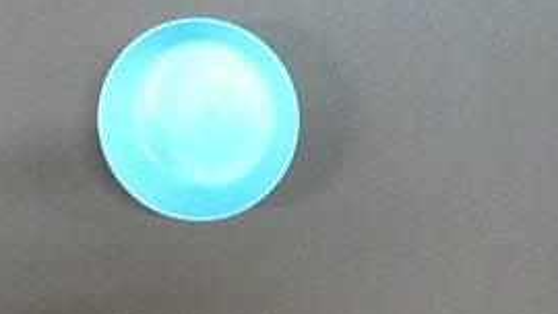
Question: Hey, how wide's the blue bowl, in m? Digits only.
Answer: 0.12

